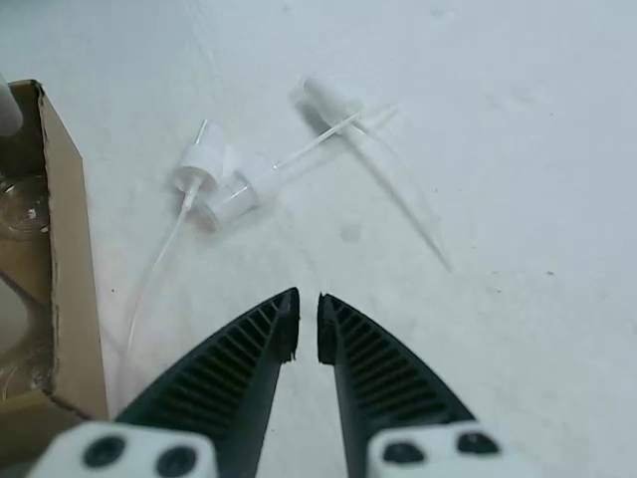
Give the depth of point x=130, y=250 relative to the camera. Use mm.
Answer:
Close to 229 mm.
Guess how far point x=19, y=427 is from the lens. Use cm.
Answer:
Roughly 14.8 cm.
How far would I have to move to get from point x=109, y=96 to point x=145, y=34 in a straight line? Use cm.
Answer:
Somewhere around 6.9 cm.
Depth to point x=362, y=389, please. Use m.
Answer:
Close to 0.095 m.
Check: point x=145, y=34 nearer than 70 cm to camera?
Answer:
yes
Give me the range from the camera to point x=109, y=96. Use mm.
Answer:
It's roughly 291 mm from the lens.
